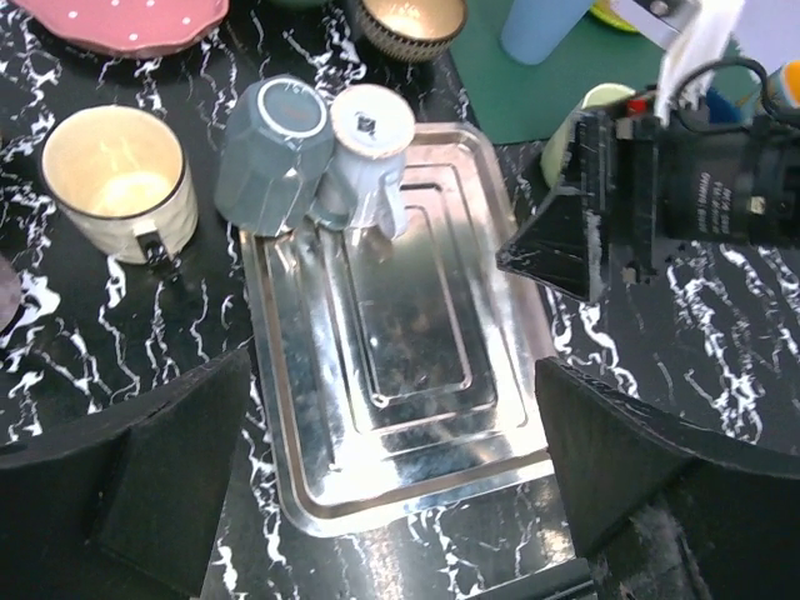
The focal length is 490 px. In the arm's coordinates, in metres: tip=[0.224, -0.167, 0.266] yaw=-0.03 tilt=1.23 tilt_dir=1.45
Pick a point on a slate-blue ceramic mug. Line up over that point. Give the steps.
Slate-blue ceramic mug: at (278, 144)
Going straight down, the gripper lands at: (314, 437)
Gap right in the picture ≈ -0.048 m
Gap up in the picture ≈ 0.178 m
Picture right, in the arm's axes = (cos(yaw), sin(yaw)) = (cos(-0.03), sin(-0.03)) = (1.000, -0.030)
Picture up, in the arm's axes = (-sin(yaw), cos(yaw)) = (0.030, 1.000)
Move = gap right * picture right + gap up * picture up = -0.048 * (1.000, -0.030) + 0.178 * (0.030, 1.000) = (-0.043, 0.179) m
Goal = tip + move = (0.224, -0.167) + (-0.043, 0.179) = (0.181, 0.012) m
Distance to move = sqrt((-0.043)^2 + 0.179^2) = 0.184 m
Lined up to begin with (within 0.02 m)? 0.184 >= 0.02, so no
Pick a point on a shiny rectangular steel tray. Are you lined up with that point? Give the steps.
Shiny rectangular steel tray: at (413, 325)
Going straight down, the gripper lands at: (314, 437)
Gap right in the picture ≈ 0.079 m
Gap up in the picture ≈ 0.097 m
Picture right, in the arm's axes = (cos(yaw), sin(yaw)) = (cos(-0.03), sin(-0.03)) = (1.000, -0.030)
Picture up, in the arm's axes = (-sin(yaw), cos(yaw)) = (0.030, 1.000)
Move = gap right * picture right + gap up * picture up = 0.079 * (1.000, -0.030) + 0.097 * (0.030, 1.000) = (0.082, 0.095) m
Goal = tip + move = (0.224, -0.167) + (0.082, 0.095) = (0.306, -0.072) m
Distance to move = sqrt(0.082^2 + 0.095^2) = 0.125 m
Lined up (within 0.02 m)? 0.125 >= 0.02, so no
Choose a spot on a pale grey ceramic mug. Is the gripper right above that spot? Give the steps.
Pale grey ceramic mug: at (369, 156)
Going straight down, the gripper lands at: (314, 437)
Gap right in the picture ≈ 0.017 m
Gap up in the picture ≈ 0.194 m
Picture right, in the arm's axes = (cos(yaw), sin(yaw)) = (cos(-0.03), sin(-0.03)) = (1.000, -0.030)
Picture up, in the arm's axes = (-sin(yaw), cos(yaw)) = (0.030, 1.000)
Move = gap right * picture right + gap up * picture up = 0.017 * (1.000, -0.030) + 0.194 * (0.030, 1.000) = (0.023, 0.193) m
Goal = tip + move = (0.224, -0.167) + (0.023, 0.193) = (0.247, 0.026) m
Distance to move = sqrt(0.023^2 + 0.193^2) = 0.194 m
Lined up (within 0.02 m)? 0.194 >= 0.02, so no
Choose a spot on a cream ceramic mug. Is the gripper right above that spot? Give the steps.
Cream ceramic mug: at (119, 175)
Going straight down, the gripper lands at: (314, 437)
Gap right in the picture ≈ -0.171 m
Gap up in the picture ≈ 0.195 m
Picture right, in the arm's axes = (cos(yaw), sin(yaw)) = (cos(-0.03), sin(-0.03)) = (1.000, -0.030)
Picture up, in the arm's axes = (-sin(yaw), cos(yaw)) = (0.030, 1.000)
Move = gap right * picture right + gap up * picture up = -0.171 * (1.000, -0.030) + 0.195 * (0.030, 1.000) = (-0.165, 0.200) m
Goal = tip + move = (0.224, -0.167) + (-0.165, 0.200) = (0.059, 0.033) m
Distance to move = sqrt((-0.165)^2 + 0.200^2) = 0.259 m
Lined up (within 0.02 m)? 0.259 >= 0.02, so no
